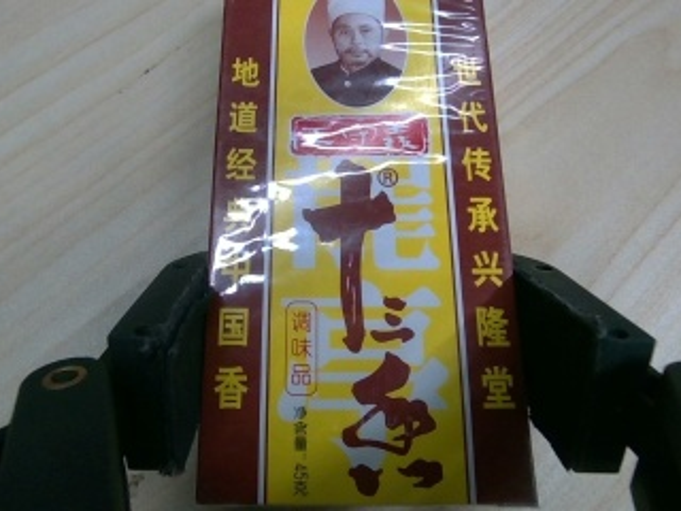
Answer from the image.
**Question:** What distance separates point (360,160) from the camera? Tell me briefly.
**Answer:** 8.5 cm from the camera.

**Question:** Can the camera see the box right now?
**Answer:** Yes

